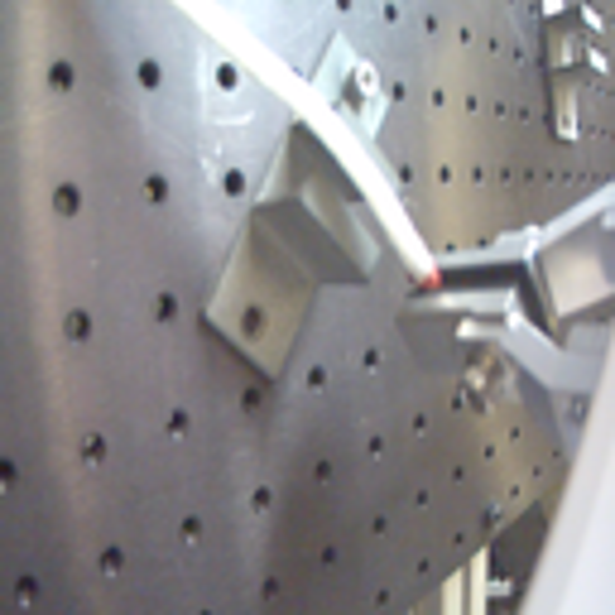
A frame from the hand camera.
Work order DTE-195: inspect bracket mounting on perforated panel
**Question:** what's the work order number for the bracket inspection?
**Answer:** The work order number is DTE-195.

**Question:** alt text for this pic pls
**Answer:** A white cable-like strand with a reddish end runs past a grey bracket on a perforated metal panel to a gripper.

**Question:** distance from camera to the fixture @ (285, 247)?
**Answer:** Roughly 6.1 inches

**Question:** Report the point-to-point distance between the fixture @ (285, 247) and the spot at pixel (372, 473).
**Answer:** Roughly 3.0 inches

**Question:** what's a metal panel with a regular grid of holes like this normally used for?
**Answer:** Bolting down fixtures and parts

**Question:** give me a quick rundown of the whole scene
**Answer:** A metal panel with a grid of holes fills most of the view, with a bent grey bracket mounted near the middle. A white cable-like strand with a reddish tip comes down from the top and ends at grey gripper jaws on the right. Another metal fixture is mounted at the top right.

